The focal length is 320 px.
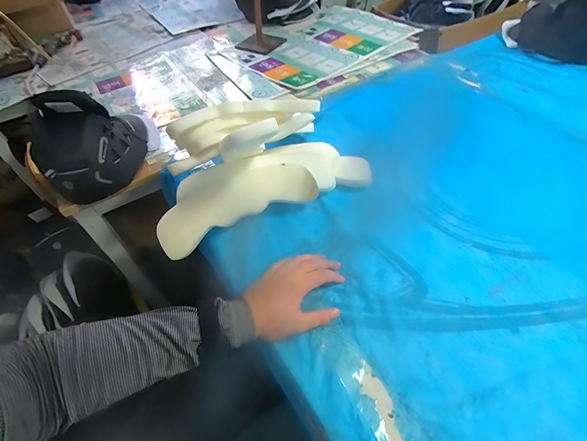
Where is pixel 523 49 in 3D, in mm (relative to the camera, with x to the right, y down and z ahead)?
(648, -483, 925)

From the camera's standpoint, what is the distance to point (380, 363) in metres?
0.390

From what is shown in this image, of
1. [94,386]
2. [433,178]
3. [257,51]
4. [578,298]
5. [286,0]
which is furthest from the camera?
[286,0]

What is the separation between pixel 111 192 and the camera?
1.979 feet

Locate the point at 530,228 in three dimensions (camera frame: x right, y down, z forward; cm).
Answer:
(37.7, 1.4, 51.7)

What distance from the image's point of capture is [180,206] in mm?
500

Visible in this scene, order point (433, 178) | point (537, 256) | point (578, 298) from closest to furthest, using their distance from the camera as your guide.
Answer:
point (578, 298), point (537, 256), point (433, 178)

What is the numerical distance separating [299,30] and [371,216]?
35.45 inches

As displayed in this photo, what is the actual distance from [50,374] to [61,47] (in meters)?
1.107

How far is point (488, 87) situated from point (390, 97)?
0.783ft

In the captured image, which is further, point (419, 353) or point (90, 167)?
point (90, 167)

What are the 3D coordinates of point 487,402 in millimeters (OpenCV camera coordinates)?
(217, 205, 359)

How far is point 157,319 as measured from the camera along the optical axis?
1.205 ft

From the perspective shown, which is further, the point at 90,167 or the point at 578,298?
the point at 90,167

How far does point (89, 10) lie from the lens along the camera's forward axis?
1.260 meters

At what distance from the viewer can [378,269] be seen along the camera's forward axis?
0.479 m

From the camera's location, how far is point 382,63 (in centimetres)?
91.8

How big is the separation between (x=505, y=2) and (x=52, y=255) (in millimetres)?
2285

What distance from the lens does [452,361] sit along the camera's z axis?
0.391 meters

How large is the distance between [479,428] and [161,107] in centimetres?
87.9

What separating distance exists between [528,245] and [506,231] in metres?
0.035

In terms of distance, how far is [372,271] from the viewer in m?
0.476

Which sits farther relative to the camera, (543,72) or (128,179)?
(543,72)
